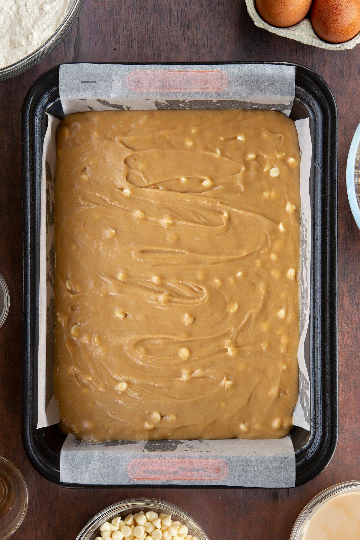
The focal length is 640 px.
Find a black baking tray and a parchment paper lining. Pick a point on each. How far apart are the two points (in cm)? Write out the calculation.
Black baking tray: pixel (319, 282), depth ≈ 51.7 cm
Parchment paper lining: pixel (176, 452), depth ≈ 51.7 cm
Offset across the image ≈ 18.0 cm
Depth offset = 51.7 - 51.7 = 0.0 cm
Total distance = sqrt(offset across the image^2 + depth offset^2) = sqrt(18.0^2 + 0.0^2) = 18.0 cm
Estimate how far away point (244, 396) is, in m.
0.53
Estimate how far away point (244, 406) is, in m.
0.53
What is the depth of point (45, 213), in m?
0.52
